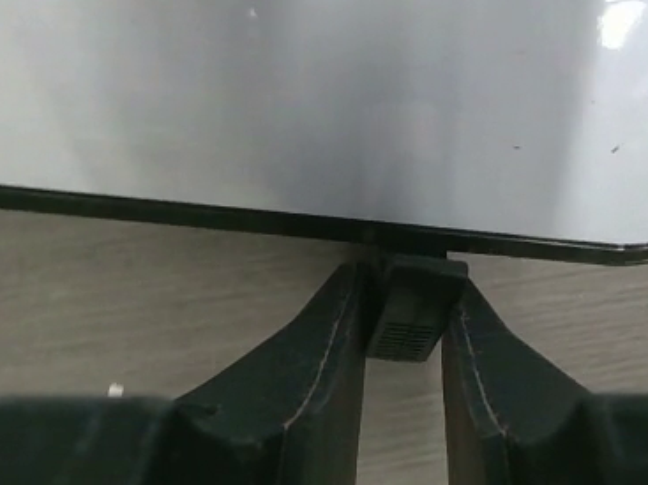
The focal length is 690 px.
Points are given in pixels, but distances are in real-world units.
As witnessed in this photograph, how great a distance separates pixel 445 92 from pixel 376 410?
8.8 cm

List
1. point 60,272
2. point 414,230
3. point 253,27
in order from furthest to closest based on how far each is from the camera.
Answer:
point 60,272 > point 414,230 > point 253,27

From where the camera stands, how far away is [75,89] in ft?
0.328

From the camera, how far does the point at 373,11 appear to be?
0.085 metres

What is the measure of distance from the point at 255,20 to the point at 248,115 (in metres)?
0.017

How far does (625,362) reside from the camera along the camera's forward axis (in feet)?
0.521

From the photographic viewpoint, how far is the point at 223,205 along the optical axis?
118 mm

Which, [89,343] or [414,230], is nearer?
[414,230]

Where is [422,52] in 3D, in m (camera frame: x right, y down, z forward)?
(0.013, -0.025, 0.090)

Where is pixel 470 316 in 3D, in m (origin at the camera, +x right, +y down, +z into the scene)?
(0.024, 0.012, 0.113)

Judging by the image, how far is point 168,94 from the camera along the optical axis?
100 mm

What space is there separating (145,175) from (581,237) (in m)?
0.075

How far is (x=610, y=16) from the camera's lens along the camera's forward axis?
0.271 ft

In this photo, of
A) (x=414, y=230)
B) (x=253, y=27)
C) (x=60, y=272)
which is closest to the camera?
(x=253, y=27)

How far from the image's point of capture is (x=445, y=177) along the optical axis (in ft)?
0.359

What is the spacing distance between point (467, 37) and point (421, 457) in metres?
0.109

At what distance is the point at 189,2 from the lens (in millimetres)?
87

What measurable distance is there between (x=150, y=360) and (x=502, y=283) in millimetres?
78

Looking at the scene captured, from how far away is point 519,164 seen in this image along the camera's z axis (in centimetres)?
10.6

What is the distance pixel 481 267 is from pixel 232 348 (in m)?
0.057

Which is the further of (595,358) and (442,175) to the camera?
(595,358)

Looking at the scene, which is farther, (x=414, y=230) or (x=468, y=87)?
(x=414, y=230)

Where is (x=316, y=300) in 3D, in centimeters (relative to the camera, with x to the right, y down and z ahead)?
(-0.1, 1.0, 12.6)
